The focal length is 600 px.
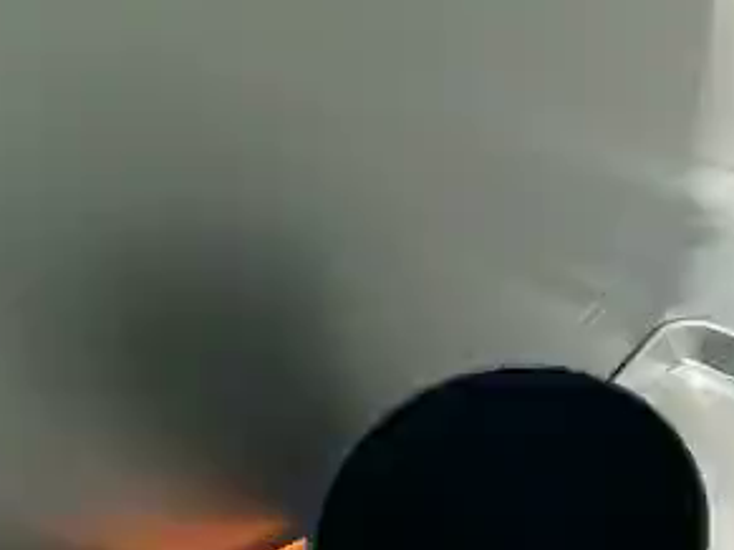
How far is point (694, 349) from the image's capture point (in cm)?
34.6

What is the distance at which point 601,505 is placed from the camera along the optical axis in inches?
6.49

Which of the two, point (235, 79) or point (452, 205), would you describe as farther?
point (452, 205)

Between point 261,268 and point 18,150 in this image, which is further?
point 261,268

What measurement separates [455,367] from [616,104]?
113 millimetres

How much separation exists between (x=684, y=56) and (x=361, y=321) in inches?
7.34

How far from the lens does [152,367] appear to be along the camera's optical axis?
0.137m

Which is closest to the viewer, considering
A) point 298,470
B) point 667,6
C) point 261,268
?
point 261,268

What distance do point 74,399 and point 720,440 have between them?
0.312 m

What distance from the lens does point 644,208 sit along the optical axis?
0.268 metres

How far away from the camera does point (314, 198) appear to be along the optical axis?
15.0cm

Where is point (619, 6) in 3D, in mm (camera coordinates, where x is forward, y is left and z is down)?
(208, -83, -88)

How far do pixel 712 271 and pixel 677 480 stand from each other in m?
0.271

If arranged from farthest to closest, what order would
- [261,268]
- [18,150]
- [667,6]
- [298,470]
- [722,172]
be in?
[722,172] → [667,6] → [298,470] → [261,268] → [18,150]

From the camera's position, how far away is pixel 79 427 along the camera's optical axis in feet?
0.430

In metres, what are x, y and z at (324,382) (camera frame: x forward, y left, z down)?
(0.166, 0.011, 0.028)

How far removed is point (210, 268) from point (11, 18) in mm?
48

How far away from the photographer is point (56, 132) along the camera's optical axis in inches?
4.62

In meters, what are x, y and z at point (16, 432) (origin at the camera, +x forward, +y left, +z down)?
(0.124, 0.060, 0.029)

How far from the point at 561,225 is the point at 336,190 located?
10.2cm

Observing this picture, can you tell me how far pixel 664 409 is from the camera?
331mm

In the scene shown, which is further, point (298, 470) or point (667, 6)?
point (667, 6)

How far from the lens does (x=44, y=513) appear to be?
0.131m
